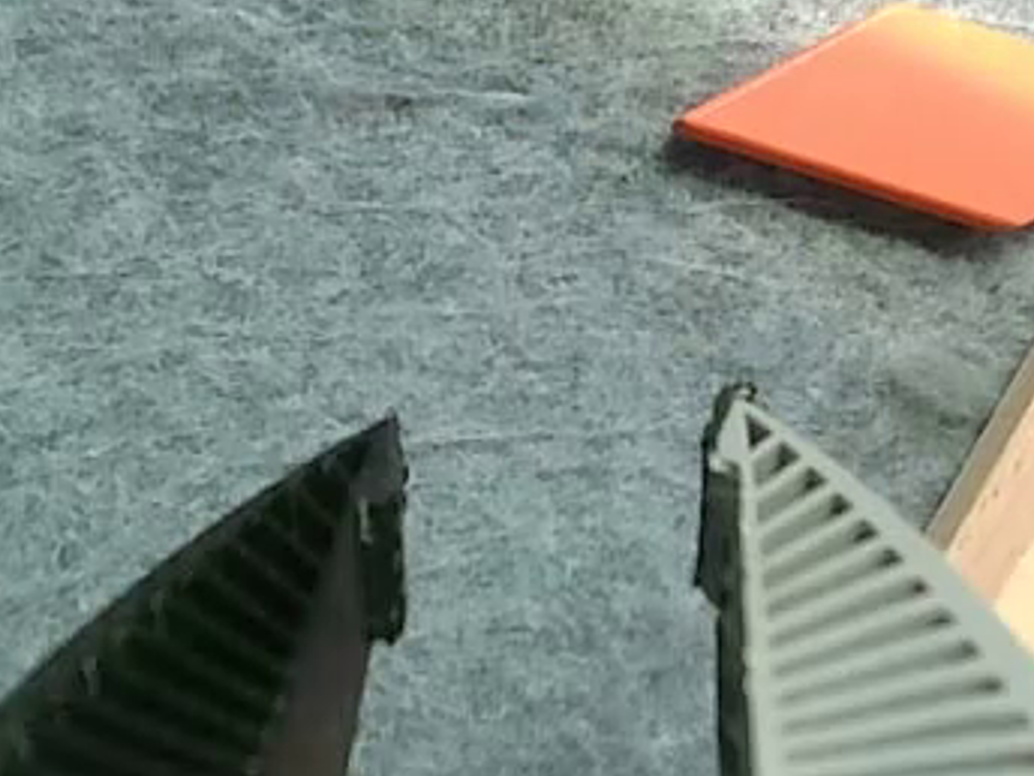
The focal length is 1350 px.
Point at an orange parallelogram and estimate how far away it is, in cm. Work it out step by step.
Pixel: (939, 112)
Edges: (920, 209), (976, 25)
Size in the image = √((976 − 920)² + (209 − 25)²) = 192 px
Physical size ≈ 2.6 cm
Distance from the camera = focal length × physical size ÷ size in the image = 1350 × 2.6 ÷ 192 = 18.3 cm
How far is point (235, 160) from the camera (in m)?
0.184
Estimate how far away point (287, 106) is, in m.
0.185
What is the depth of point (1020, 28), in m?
0.193
